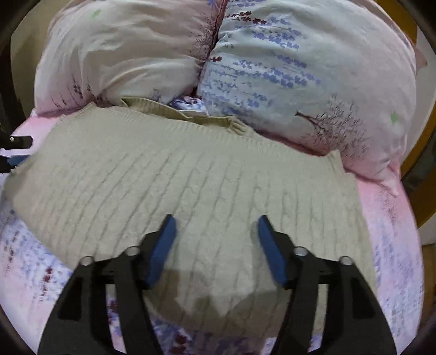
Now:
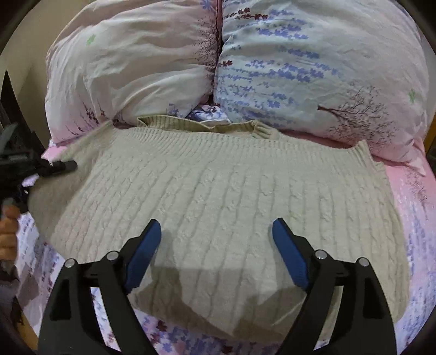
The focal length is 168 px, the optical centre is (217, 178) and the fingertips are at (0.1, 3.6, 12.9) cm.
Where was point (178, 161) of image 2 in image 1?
[158, 147]
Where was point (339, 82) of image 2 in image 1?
[321, 93]
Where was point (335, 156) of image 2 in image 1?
[307, 161]
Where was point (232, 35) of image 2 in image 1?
[228, 33]
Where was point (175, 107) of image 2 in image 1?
[158, 93]
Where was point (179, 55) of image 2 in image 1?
[173, 43]
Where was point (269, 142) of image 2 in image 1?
[247, 139]
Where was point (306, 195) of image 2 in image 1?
[279, 194]
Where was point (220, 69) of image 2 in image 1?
[209, 64]
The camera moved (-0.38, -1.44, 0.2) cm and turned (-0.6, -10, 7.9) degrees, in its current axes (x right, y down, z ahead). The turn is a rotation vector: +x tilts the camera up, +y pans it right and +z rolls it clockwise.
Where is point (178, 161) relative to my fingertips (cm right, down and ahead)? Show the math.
Match in image 1: (158, 147)
Lens distortion: small
Corrected for the turn = (158, 147) rotated by (0.6, 10, -7.9) degrees = (186, 153)
Shift in x = 186 - 178 = 8 px, too small to triangulate
Depth by eye: about 17.0 cm
Right of the camera: about -4.1 cm
Down from the camera: about -1.8 cm
From the fingertips = (right, down, depth) - fingertips = (-4.1, -1.8, 17.0) - (0.1, 3.6, 12.9) = (-4.2, -5.4, 4.1) cm
Between the fingers? no
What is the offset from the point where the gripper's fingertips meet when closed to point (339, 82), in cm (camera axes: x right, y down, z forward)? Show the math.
Match in image 1: (321, 93)
Lens distortion: too large to triangulate
Depth by eye: about 13.6 cm
Right of the camera: about 14.5 cm
Down from the camera: about -11.4 cm
From the fingertips = (right, down, depth) - fingertips = (14.5, -11.4, 13.6) - (0.1, 3.6, 12.9) = (14.4, -15.0, 0.7) cm
Between the fingers? no
